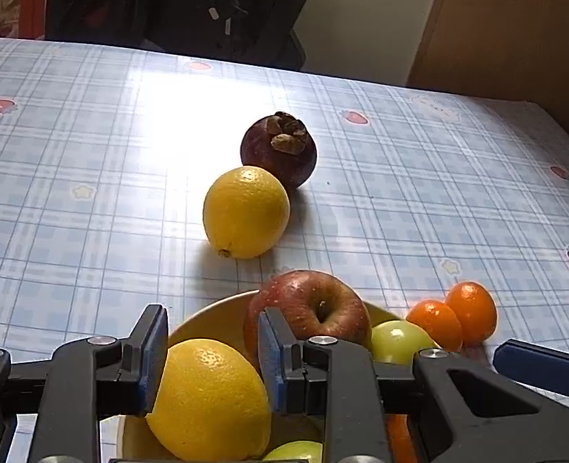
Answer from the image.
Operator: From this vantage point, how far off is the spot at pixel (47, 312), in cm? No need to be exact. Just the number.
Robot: 28
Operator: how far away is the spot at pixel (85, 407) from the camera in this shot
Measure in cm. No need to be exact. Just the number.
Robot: 7
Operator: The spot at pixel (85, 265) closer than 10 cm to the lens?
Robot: No.
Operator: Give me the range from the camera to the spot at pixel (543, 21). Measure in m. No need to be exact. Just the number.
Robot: 0.64
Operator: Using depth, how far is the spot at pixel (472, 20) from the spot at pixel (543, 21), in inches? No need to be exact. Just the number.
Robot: 4
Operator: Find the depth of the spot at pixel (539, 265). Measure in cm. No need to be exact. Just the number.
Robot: 42
